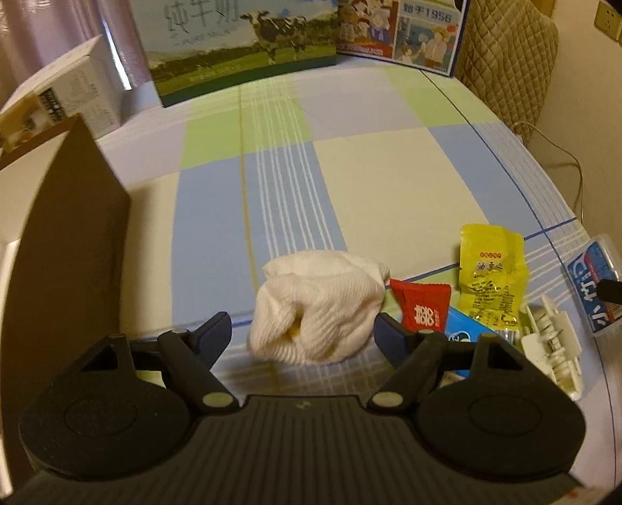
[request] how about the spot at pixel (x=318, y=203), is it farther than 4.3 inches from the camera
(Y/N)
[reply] Y.
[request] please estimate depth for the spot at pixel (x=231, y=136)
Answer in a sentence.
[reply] Seen from the camera, the spot at pixel (x=231, y=136) lies at a depth of 30.7 centimetres.
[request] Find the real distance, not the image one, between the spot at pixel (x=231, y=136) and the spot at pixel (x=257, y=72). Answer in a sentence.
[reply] The direct distance between the spot at pixel (x=231, y=136) and the spot at pixel (x=257, y=72) works out to 14.0 centimetres.
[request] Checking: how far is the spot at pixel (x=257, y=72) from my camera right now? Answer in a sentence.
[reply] In camera coordinates, the spot at pixel (x=257, y=72) has a depth of 36.3 centimetres.
